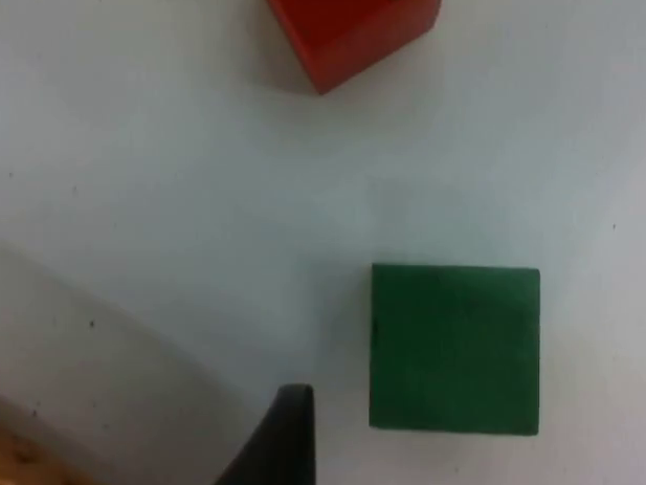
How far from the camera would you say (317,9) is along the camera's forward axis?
0.642 ft

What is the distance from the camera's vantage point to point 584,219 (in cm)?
23.3

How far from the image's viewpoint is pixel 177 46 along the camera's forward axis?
24.7 cm

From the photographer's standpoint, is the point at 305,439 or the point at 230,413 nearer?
the point at 305,439

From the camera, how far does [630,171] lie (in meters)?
0.232

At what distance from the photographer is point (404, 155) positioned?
0.239 meters

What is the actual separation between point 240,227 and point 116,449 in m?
0.096

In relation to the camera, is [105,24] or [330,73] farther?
[105,24]

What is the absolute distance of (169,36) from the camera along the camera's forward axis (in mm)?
247

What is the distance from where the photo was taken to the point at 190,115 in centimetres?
24.6

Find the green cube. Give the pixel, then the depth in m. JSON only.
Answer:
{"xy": [453, 348], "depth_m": 0.189}

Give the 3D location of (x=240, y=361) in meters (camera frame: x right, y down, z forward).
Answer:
(-0.031, 0.045, 0.242)

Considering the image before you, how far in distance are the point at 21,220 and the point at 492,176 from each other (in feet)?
0.587

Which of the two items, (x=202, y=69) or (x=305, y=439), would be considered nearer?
(x=305, y=439)

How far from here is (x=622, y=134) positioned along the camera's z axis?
0.765 feet

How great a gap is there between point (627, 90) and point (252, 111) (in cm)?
13.7

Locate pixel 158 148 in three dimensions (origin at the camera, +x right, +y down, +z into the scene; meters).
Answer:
(-0.062, -0.036, 0.246)

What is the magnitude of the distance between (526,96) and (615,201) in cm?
5.0
